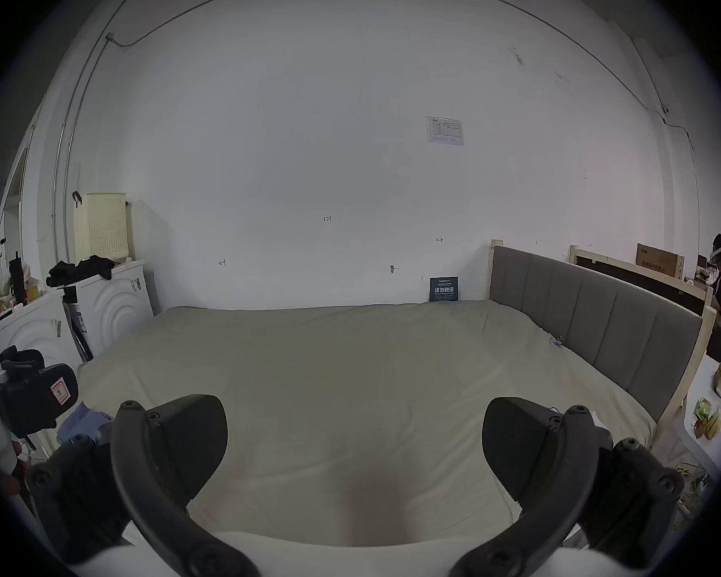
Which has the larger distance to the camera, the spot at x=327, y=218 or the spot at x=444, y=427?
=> The spot at x=327, y=218.
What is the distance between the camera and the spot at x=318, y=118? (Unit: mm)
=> ~1014 millimeters.
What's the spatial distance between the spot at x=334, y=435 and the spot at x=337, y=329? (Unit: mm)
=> ~535 millimeters.
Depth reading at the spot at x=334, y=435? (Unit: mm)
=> ~439 millimeters.
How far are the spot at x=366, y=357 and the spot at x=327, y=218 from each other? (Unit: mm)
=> ~754 millimeters.
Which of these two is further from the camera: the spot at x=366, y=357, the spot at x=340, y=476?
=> The spot at x=366, y=357.
